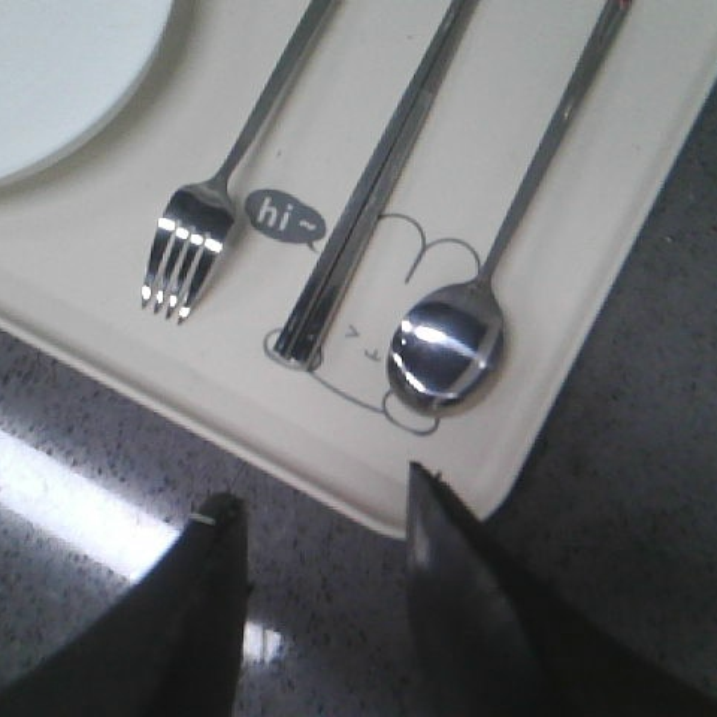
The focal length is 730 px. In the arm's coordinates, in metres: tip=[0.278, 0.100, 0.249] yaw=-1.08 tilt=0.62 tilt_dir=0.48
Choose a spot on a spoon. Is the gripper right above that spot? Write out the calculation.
Spoon: at (445, 351)
Where the gripper would land: (333, 541)
Gap right in the image ≈ 0.040 m
Gap up in the image ≈ 0.060 m
Image right, in the arm's axes = (cos(yaw), sin(yaw)) = (cos(-1.08), sin(-1.08)) = (0.471, -0.882)
Image up, in the arm's axes = (-sin(yaw), cos(yaw)) = (0.882, 0.471)
Move = gap right × image right + gap up × image up = 0.040 × (0.471, -0.882) + 0.060 × (0.882, 0.471) = (0.072, -0.007) m
Goal = tip + move = (0.278, 0.100) + (0.072, -0.007) = (0.350, 0.093) m
Length of the move = √(0.072² + (-0.007)²) = 0.072 m
Lined up (within 0.02 m)? 0.072 ≥ 0.02, so no
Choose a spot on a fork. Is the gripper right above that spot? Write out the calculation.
Fork: at (196, 220)
Where the gripper would land: (333, 541)
Gap right in the image ≈ -0.044 m
Gap up in the image ≈ 0.108 m
Image right, in the arm's axes = (cos(yaw), sin(yaw)) = (cos(-1.08), sin(-1.08)) = (0.471, -0.882)
Image up, in the arm's axes = (-sin(yaw), cos(yaw)) = (0.882, 0.471)
Move = gap right × image right + gap up × image up = -0.044 × (0.471, -0.882) + 0.108 × (0.882, 0.471) = (0.075, 0.090) m
Goal = tip + move = (0.278, 0.100) + (0.075, 0.090) = (0.353, 0.190) m
Length of the move = √(0.075² + 0.090²) = 0.117 m
Lined up (within 0.02 m)? 0.117 ≥ 0.02, so no
